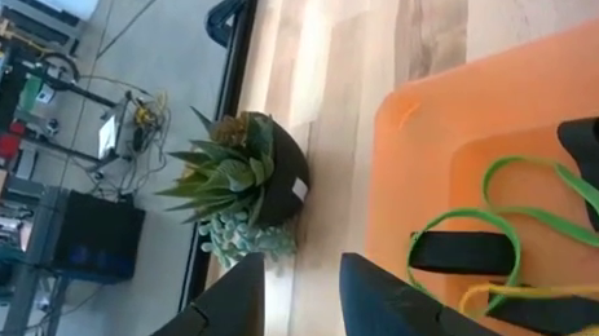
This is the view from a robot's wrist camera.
By how much should the gripper move forward to bring its tips level with the orange bin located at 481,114?
(A) 14.2cm
(B) 3.6cm
(C) 7.2cm
(D) 28.4cm
=> A
Fingertips to the plant located at 230,167: how far?
(A) 6.0cm
(B) 34.2cm
(C) 10.8cm
(D) 19.2cm
=> D
From the camera's perspective on the wrist, up or down to point at the orange bin?
(A) up
(B) down
=> A
Gripper needs to go left or right to reach the orange bin?
(A) right
(B) left
=> A
